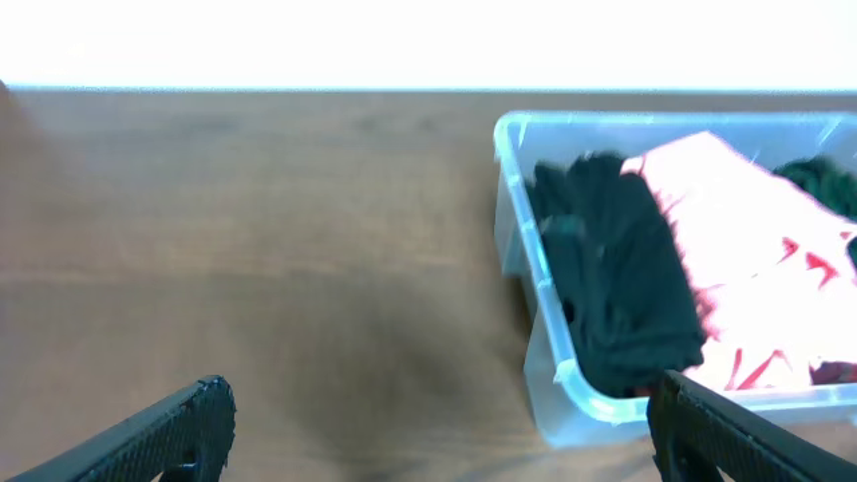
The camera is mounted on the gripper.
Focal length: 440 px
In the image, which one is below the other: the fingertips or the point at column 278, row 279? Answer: The fingertips
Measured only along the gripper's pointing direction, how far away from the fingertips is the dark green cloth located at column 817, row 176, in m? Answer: 0.276 metres
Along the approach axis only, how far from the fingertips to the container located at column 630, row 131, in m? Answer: 0.371 metres
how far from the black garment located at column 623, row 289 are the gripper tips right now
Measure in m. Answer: 0.259 metres
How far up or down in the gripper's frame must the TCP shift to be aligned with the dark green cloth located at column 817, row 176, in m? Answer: Down by 0.036 metres
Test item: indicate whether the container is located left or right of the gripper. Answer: Right
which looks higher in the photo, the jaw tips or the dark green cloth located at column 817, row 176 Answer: The dark green cloth located at column 817, row 176
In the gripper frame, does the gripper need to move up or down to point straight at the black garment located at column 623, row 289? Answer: Down
